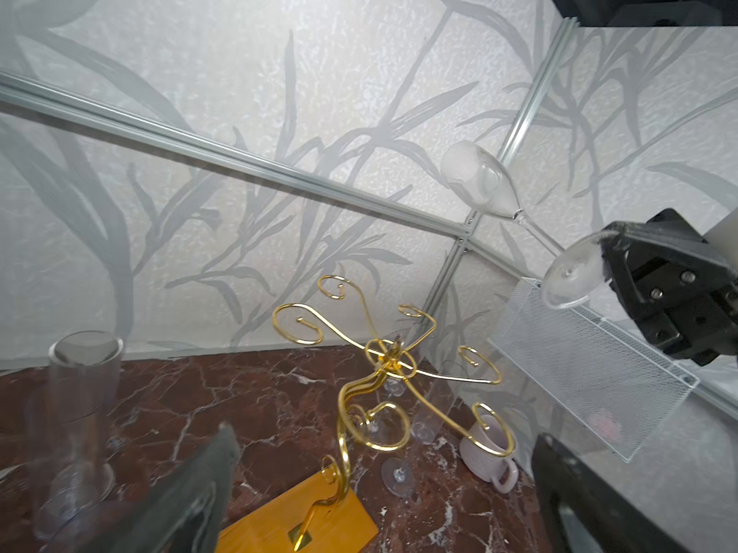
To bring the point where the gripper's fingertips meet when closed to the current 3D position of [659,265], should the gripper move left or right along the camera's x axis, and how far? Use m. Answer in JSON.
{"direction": "right", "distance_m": 0.216}

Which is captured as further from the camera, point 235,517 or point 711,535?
point 711,535

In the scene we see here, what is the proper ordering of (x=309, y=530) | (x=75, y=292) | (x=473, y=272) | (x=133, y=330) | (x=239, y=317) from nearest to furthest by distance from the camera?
(x=309, y=530)
(x=75, y=292)
(x=133, y=330)
(x=239, y=317)
(x=473, y=272)

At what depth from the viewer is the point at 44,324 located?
0.531 metres

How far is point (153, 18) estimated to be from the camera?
1.396 feet

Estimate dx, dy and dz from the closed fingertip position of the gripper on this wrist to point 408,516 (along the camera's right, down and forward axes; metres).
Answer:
(0.066, 0.334, 0.435)

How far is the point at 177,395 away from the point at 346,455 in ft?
1.200

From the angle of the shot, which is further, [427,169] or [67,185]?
[427,169]

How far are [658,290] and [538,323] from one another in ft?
1.952

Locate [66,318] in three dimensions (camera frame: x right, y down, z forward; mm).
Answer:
(-507, 65, 543)

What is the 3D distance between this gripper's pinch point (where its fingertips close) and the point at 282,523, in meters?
0.450

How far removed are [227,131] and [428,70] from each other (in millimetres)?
431

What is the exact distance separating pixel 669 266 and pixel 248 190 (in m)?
0.603

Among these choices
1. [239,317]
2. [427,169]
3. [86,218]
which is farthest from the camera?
[427,169]

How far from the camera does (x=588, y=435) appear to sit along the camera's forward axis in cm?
69.5

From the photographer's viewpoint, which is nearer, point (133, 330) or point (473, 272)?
point (133, 330)

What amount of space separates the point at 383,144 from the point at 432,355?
0.674 m

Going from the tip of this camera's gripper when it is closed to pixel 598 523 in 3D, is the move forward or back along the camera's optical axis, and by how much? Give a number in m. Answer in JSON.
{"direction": "back", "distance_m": 0.031}

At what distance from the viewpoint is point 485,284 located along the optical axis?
928 millimetres

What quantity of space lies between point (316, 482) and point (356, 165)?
573mm

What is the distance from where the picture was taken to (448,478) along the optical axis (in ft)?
2.061

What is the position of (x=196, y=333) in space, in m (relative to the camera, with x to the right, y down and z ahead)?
(-0.366, 0.115, 0.681)

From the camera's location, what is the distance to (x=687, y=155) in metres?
0.599

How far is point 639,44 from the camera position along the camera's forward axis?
0.672 m

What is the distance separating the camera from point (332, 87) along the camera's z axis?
582 mm

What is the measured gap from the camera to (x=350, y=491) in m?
0.509

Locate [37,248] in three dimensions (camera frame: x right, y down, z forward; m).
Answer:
(-0.489, -0.040, 0.480)
